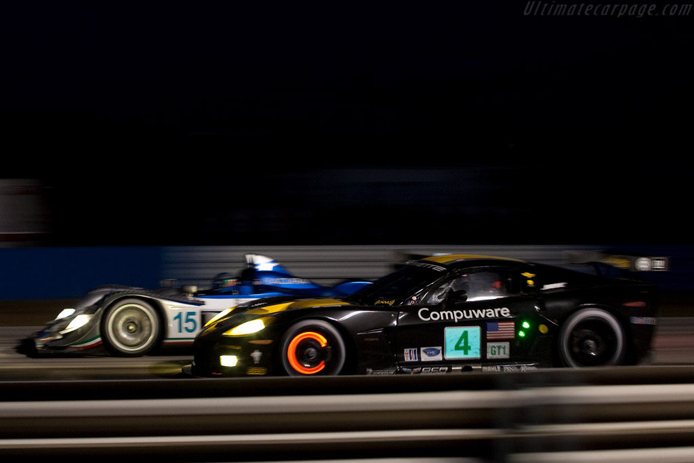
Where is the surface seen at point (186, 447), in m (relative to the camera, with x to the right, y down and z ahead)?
(-0.62, 0.83, 5.52)

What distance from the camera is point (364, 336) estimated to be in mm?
10359

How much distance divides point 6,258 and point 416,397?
1931 cm

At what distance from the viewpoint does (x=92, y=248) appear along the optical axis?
80.2ft

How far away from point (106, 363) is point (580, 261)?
4.25 m

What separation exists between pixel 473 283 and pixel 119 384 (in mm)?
5967

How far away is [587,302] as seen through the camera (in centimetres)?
1117

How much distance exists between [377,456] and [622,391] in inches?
40.7

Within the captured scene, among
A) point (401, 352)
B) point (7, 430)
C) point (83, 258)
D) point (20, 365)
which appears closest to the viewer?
point (7, 430)

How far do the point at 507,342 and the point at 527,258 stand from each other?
561 inches

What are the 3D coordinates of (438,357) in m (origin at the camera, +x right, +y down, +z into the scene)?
(0.67, 0.93, 10.52)

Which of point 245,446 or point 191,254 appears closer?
point 245,446

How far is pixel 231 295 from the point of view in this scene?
13352 millimetres

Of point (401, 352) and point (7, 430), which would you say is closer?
point (7, 430)

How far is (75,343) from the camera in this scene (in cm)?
1276

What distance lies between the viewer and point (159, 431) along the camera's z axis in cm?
553

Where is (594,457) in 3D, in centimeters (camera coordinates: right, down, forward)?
(100, 92, 580)

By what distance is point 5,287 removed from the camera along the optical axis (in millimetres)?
24000

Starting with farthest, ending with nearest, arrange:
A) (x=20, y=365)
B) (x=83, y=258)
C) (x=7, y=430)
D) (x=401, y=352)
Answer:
(x=83, y=258), (x=20, y=365), (x=401, y=352), (x=7, y=430)

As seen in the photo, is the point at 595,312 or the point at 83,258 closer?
the point at 595,312

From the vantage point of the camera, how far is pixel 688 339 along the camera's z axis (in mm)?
15875

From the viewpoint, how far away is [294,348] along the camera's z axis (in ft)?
33.7

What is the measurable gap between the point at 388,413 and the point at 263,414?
1.62ft
